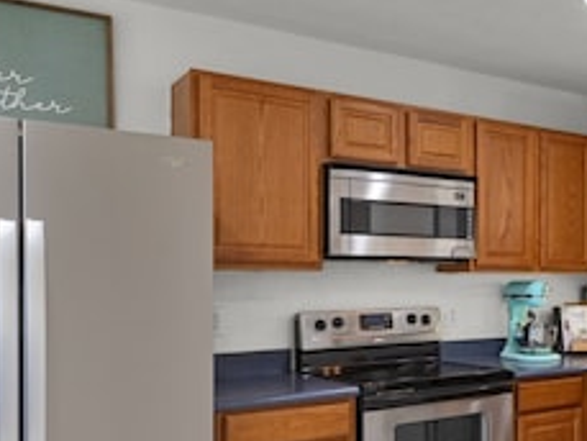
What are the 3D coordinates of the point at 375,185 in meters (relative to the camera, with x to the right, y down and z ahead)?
(0.37, -0.15, 3.50)

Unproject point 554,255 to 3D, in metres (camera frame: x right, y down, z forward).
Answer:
(1.41, 0.18, 4.02)

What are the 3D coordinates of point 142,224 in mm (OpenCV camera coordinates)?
(-437, 19, 2609)

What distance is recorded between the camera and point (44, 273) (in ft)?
8.13

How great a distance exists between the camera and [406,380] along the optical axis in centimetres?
321

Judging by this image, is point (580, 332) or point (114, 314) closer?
point (114, 314)

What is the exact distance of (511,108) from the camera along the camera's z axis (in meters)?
4.33

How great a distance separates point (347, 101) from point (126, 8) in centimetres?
94

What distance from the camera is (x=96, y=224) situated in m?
2.56

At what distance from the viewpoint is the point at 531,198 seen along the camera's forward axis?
3.97 m

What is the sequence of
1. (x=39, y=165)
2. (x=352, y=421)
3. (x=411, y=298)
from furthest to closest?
(x=411, y=298) → (x=352, y=421) → (x=39, y=165)

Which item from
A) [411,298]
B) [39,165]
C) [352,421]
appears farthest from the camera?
[411,298]

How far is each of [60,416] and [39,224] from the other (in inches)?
21.9

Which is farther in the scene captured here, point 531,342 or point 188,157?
point 531,342

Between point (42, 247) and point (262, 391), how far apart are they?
1025mm

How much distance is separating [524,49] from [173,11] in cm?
160

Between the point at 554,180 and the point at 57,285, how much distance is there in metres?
2.62

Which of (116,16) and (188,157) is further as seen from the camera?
(116,16)

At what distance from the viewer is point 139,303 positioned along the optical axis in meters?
2.59

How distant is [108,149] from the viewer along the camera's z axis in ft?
8.48

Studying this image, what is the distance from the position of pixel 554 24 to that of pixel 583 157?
1.08m

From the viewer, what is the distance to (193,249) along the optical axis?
267 centimetres

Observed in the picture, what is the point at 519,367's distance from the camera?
3.60 meters
